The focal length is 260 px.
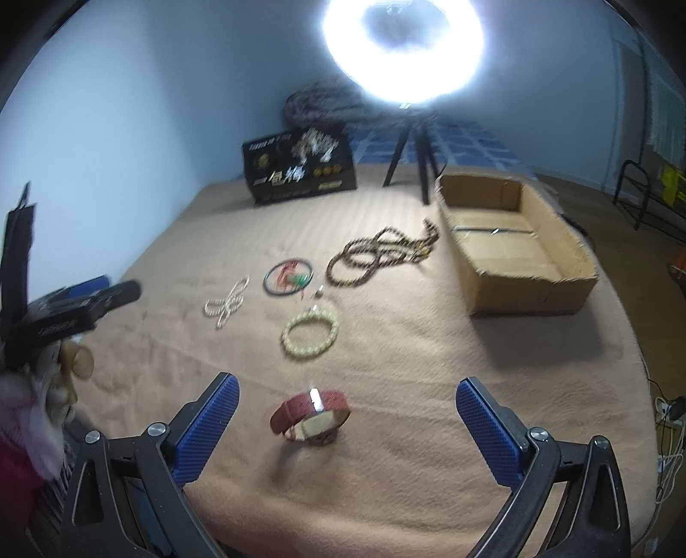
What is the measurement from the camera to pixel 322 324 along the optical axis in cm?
29.3

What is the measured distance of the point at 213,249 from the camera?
45.7 centimetres

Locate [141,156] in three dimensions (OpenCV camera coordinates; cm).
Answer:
(-53.7, -37.3, 46.4)

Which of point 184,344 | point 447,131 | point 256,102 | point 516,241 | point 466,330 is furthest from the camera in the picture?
point 447,131

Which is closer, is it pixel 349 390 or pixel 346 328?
pixel 349 390

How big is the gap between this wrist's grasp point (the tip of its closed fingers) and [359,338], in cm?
14.4

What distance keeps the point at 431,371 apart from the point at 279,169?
48.8 cm

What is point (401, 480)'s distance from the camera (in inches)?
6.69

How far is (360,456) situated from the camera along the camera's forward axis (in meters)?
0.190

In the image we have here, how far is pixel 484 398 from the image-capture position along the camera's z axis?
0.275 feet

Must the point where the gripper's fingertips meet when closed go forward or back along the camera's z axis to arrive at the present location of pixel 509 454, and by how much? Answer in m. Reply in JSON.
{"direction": "back", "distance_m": 0.071}

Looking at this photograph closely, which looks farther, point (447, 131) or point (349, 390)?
point (447, 131)

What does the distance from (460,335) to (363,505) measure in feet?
0.614

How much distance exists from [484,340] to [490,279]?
66 mm

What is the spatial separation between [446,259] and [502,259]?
80 millimetres

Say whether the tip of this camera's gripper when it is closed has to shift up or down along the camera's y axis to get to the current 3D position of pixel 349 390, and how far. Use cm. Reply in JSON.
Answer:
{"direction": "down", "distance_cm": 4.8}

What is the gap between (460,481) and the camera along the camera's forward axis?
15.8 cm

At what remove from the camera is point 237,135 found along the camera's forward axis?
817mm

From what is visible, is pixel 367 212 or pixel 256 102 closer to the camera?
pixel 367 212

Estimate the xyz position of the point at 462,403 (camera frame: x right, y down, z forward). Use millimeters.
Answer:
(50, 44, 98)

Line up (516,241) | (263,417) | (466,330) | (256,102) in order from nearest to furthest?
1. (263,417)
2. (466,330)
3. (516,241)
4. (256,102)

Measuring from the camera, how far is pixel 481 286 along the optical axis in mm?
226

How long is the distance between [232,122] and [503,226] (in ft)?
3.157

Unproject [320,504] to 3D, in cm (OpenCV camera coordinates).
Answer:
(-2.0, 16.6, 16.4)

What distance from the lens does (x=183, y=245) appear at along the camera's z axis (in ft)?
1.636

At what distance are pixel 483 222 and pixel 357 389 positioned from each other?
0.328 metres

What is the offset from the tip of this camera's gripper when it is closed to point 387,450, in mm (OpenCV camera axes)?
(34, 89, 61)
